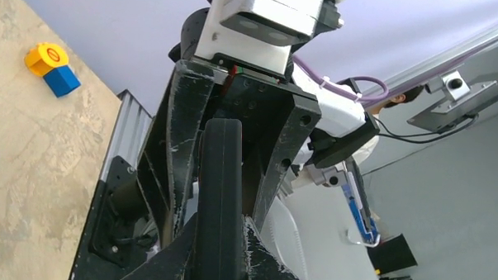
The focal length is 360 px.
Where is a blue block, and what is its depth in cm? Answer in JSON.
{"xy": [60, 78], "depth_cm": 56.0}
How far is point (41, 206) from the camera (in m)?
0.455
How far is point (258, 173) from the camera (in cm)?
23.5
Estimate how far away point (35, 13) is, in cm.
61.5
